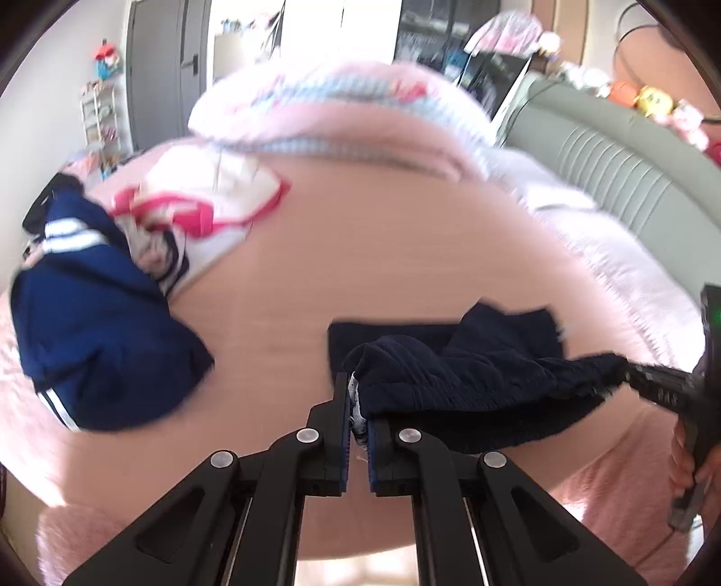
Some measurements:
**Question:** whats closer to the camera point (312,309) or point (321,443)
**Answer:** Point (321,443)

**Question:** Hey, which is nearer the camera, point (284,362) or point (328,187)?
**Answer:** Point (284,362)

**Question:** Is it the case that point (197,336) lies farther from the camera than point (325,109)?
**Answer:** No

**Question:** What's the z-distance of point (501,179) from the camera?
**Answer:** 82.0 cm

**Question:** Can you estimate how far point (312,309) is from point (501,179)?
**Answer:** 88.5 cm

